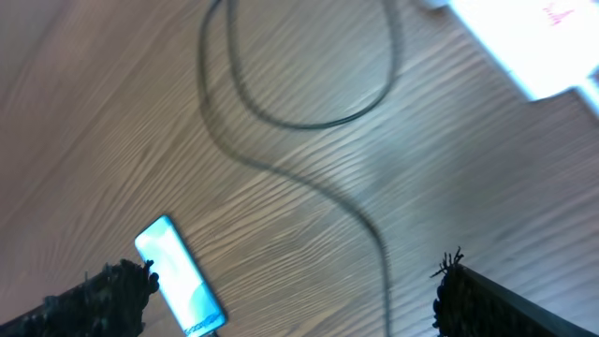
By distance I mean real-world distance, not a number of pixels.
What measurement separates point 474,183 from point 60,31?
57.9cm

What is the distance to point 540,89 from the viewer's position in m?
0.222

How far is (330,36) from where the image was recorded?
29.7 centimetres

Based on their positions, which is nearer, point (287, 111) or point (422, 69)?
point (422, 69)

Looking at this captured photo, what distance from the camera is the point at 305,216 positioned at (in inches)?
12.84

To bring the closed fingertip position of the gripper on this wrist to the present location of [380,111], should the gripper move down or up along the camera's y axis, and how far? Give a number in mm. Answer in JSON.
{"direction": "up", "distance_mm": 87}

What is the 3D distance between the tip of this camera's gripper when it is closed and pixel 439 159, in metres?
0.223

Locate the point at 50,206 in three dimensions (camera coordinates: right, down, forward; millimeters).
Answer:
(-408, 65, 497)

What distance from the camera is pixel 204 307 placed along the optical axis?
0.385 metres

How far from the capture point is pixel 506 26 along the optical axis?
222 mm

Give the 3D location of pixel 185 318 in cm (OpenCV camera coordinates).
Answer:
(-14.7, 20.1, 40.0)

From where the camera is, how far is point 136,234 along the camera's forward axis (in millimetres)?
426

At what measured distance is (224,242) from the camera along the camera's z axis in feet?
1.213

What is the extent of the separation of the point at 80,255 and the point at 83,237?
34 millimetres

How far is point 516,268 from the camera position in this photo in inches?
10.15

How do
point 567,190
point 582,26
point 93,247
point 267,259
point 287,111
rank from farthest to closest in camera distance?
point 93,247
point 267,259
point 287,111
point 567,190
point 582,26

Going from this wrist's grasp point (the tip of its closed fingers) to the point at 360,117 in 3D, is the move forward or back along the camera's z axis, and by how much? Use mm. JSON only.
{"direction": "forward", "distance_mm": 200}

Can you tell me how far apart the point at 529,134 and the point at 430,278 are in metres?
0.152

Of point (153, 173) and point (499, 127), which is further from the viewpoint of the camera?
point (153, 173)

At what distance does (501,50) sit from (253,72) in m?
0.229

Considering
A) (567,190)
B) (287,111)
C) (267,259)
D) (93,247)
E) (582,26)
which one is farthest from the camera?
(93,247)

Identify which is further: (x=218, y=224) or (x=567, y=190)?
(x=218, y=224)

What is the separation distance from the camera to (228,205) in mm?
362

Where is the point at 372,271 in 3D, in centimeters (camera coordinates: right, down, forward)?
(7.6, 10.5, 30.5)

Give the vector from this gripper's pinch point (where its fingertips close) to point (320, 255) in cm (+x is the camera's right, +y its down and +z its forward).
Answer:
(2.6, 5.9, 23.0)

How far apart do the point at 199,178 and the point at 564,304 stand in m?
0.376

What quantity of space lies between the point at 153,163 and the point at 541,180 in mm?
418
